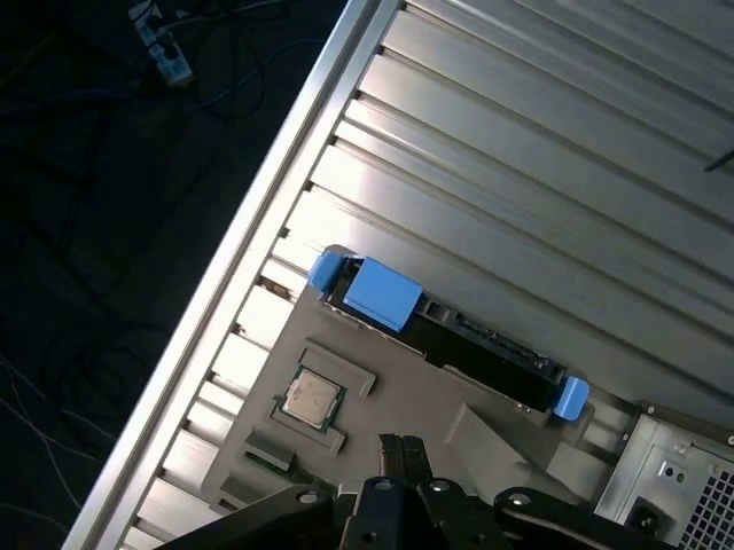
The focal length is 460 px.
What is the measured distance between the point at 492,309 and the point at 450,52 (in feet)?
0.662

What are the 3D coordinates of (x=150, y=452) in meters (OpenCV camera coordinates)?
(-0.161, 0.127, 0.334)

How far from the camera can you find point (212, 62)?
1.193 meters

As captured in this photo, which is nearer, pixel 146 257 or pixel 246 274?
pixel 246 274

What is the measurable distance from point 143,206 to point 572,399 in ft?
4.006

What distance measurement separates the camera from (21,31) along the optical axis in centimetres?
117.7

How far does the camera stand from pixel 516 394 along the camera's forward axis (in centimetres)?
18.3

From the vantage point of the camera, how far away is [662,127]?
0.349 meters

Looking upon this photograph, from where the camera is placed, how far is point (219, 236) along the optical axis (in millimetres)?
1179

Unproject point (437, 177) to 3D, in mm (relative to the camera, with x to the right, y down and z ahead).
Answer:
(54, -79, 346)

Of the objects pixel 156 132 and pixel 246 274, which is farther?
pixel 156 132

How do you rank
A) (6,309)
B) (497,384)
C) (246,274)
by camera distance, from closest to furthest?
(497,384) < (246,274) < (6,309)

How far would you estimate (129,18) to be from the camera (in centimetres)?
118.0

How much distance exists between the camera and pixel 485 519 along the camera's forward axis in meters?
0.096

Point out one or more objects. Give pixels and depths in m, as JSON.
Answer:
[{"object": "pale grey holder", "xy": [459, 390], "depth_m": 0.331}, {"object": "processor chip", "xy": [312, 399], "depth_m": 0.321}]

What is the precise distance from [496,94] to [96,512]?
1.427 ft

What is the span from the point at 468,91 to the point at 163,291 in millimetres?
1035

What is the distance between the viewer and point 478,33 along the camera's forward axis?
35.0 centimetres
